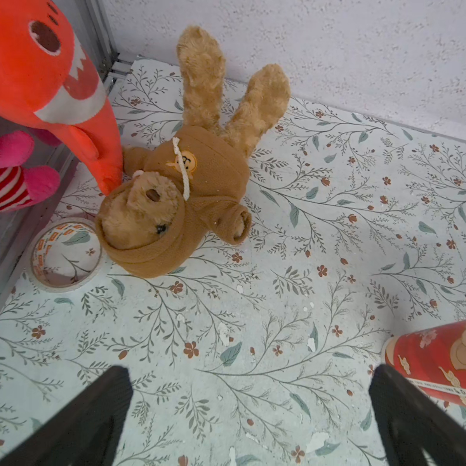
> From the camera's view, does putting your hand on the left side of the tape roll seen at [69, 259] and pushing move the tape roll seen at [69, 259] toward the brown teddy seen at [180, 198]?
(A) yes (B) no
A
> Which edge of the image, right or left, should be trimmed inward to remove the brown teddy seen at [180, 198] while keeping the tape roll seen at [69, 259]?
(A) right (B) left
A
